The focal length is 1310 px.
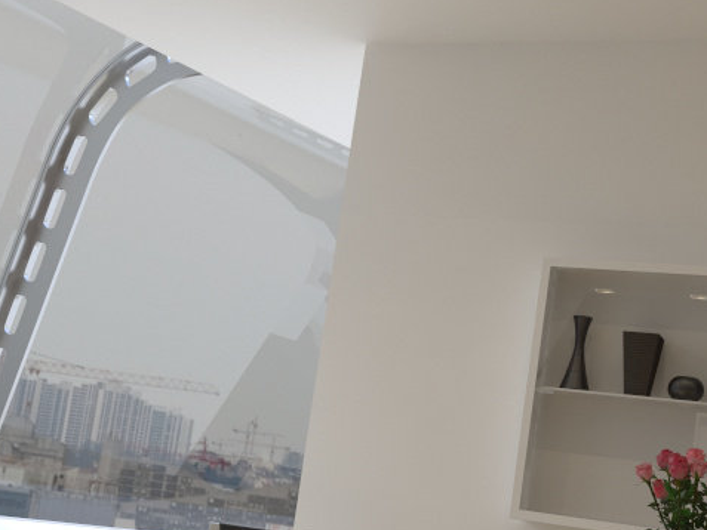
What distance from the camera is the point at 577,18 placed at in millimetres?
4757

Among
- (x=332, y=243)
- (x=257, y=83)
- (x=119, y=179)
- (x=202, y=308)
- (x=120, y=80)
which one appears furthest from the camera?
(x=332, y=243)

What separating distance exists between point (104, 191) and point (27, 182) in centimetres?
50

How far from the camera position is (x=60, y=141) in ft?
22.5

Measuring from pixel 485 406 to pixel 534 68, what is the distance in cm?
129

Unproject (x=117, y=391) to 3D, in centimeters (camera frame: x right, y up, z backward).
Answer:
(-139, -75, -769)

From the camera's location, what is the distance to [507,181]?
4.95m

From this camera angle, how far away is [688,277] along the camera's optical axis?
4426 mm

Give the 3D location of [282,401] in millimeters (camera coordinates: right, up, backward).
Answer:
(-479, -923, -8798)

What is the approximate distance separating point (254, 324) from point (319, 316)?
0.60 m

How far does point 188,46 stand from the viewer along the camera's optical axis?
5.66 meters

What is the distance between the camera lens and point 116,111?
6724 mm

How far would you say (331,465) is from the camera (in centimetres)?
497

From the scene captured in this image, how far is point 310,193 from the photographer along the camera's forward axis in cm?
829

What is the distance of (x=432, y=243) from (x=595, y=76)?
0.86 m

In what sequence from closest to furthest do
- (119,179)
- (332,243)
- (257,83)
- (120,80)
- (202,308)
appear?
(257,83)
(120,80)
(119,179)
(202,308)
(332,243)

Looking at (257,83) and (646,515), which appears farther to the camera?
(257,83)

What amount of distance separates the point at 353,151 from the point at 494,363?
1.05 m

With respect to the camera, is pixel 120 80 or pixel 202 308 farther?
pixel 202 308

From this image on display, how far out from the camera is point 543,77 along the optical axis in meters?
4.99

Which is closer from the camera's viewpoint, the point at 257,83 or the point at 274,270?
the point at 257,83

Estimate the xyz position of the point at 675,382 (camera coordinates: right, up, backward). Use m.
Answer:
(1.07, -0.39, -4.37)

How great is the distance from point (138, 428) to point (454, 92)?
3645 millimetres
